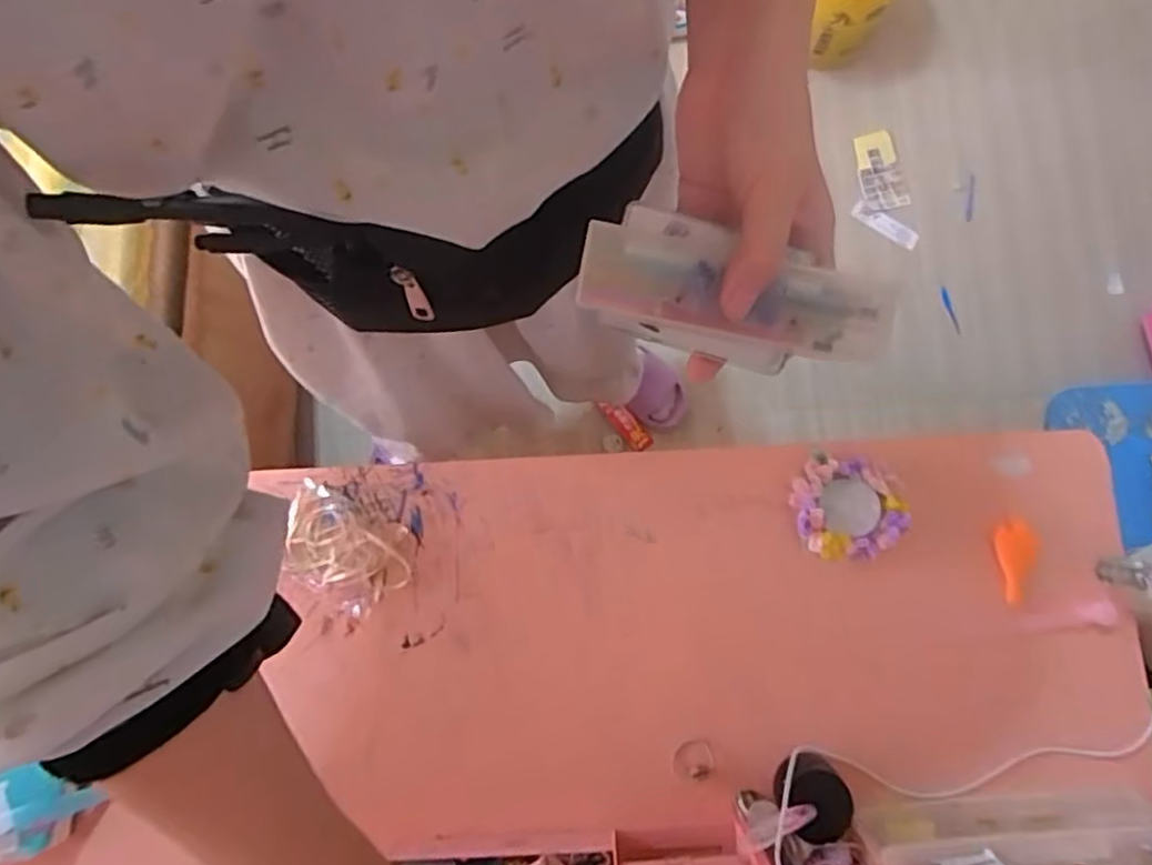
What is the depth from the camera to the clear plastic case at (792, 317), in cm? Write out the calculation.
Edge pixels: (583, 251), (882, 346)
Real size across the line of sight ≈ 14.2 cm
Size in the image = √((882 - 583)² + (346 - 251)²) = 314 px
Focal length ≈ 710 px
Depth = focal length · real size / size in the image = 710 · 14.2 / 314 = 32.1 cm
